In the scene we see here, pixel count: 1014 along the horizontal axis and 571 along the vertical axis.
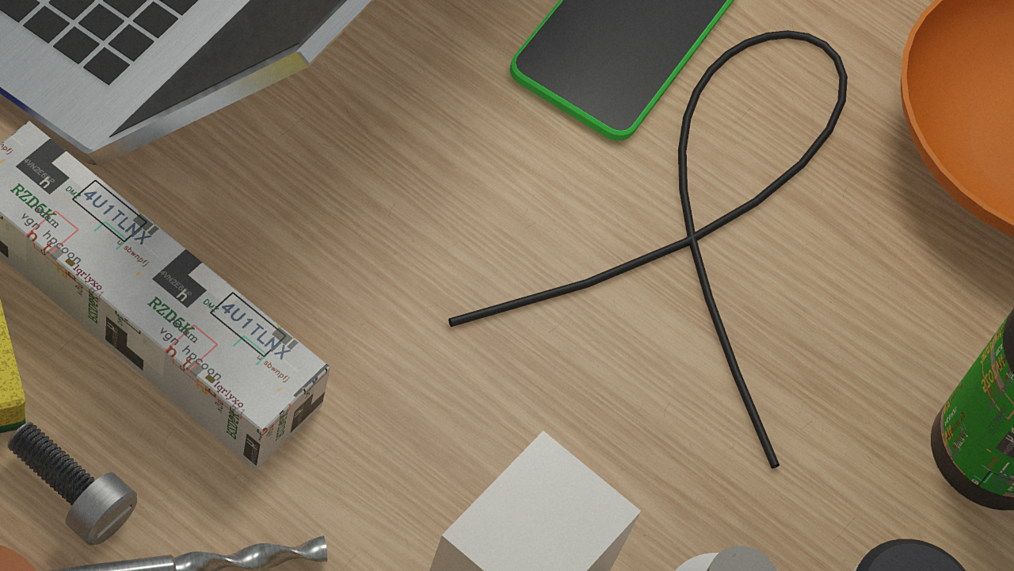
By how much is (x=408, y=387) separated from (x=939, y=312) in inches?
10.89

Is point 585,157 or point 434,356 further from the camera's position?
point 585,157

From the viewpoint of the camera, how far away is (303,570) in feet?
3.32

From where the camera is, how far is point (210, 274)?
1035 mm

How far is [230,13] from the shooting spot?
1.15 metres

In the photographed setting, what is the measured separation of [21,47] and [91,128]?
5.7cm

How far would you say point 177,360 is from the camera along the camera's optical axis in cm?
101.0

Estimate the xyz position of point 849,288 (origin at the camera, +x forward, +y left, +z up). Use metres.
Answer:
(1.140, -0.172, -0.001)

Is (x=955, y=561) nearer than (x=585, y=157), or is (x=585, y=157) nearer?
(x=955, y=561)

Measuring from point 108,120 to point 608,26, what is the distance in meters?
0.27

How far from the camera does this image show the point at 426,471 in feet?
3.44

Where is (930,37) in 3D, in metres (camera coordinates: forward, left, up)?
(1.195, -0.223, 0.130)

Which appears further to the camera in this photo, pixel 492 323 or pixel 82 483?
pixel 492 323

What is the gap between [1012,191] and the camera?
118.4 centimetres

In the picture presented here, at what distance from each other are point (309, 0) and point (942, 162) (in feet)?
1.19

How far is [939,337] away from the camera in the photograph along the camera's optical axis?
1.13 meters

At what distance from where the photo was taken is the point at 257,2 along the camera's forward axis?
1.11 metres

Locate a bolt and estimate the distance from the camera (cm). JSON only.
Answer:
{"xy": [76, 486], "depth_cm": 99.1}
